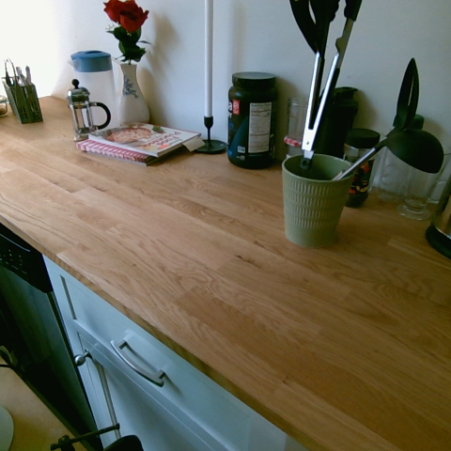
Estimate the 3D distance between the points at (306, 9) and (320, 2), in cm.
2.4
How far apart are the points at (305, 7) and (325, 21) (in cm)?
3.9
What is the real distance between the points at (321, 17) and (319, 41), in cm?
3.8
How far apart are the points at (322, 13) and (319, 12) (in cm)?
0.6
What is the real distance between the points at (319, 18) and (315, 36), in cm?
2.9
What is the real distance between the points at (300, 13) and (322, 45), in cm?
5.9
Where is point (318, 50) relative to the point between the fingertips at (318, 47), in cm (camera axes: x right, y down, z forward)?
-0.3, 0.8, -0.8
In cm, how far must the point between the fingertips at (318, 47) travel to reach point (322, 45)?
1.3
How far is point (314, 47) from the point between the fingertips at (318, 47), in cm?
1.3
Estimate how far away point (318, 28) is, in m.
0.529
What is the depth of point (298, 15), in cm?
52.7
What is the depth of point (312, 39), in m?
0.549
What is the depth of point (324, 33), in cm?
54.4
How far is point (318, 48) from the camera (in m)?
0.556
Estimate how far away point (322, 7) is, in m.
0.503
